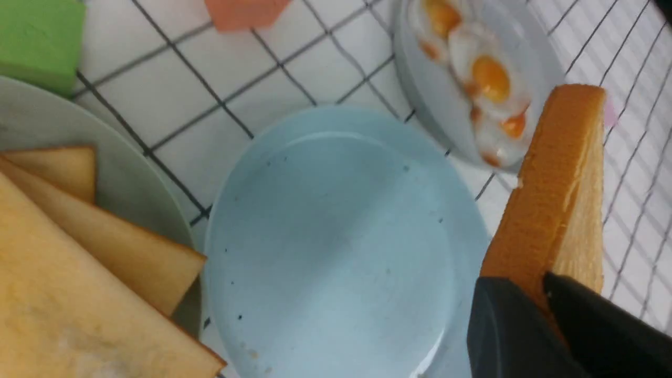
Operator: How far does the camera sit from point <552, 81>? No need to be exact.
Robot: 0.47m
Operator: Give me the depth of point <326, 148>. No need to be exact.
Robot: 0.29m
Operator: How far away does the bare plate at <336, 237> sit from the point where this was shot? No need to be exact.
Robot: 0.28m
